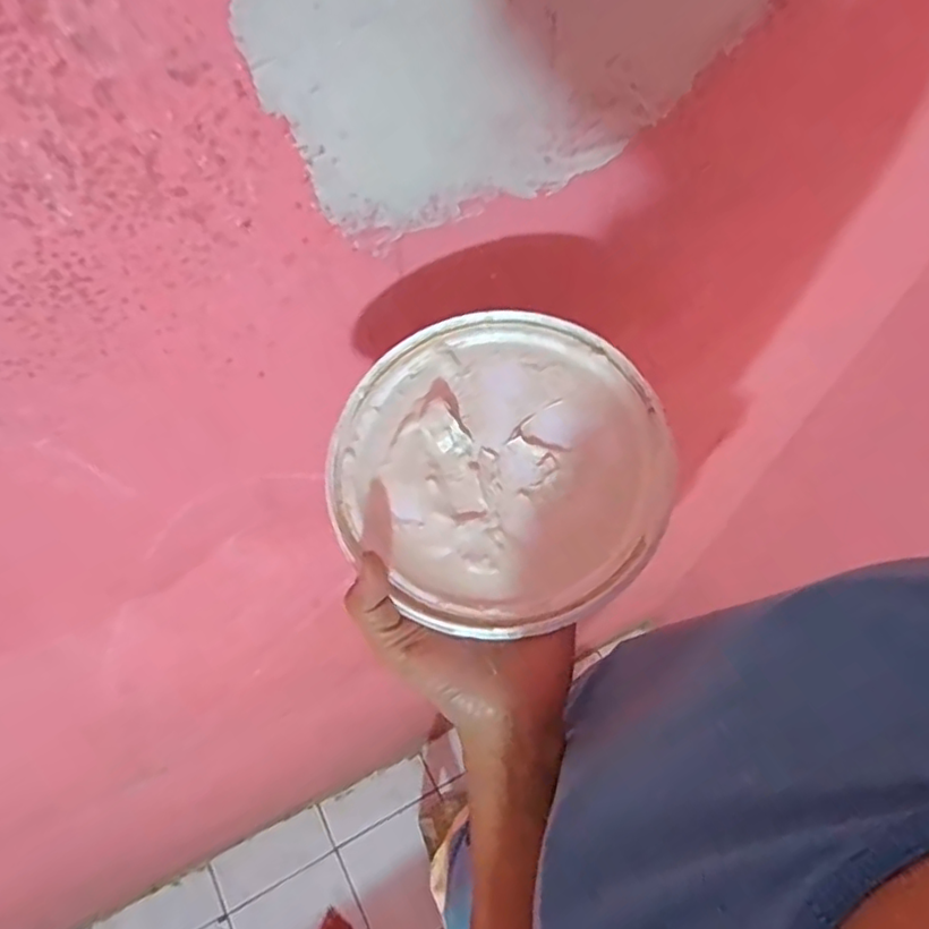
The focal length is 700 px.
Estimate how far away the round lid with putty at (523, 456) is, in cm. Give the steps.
Edges: (325, 476), (677, 476)
Real span: about 18.8 cm
Span in the image = 677 - 325 = 352 px
Distance from the camera = focal length * real span / span in the image = 700 * 18.8 / 352 = 37.4 cm
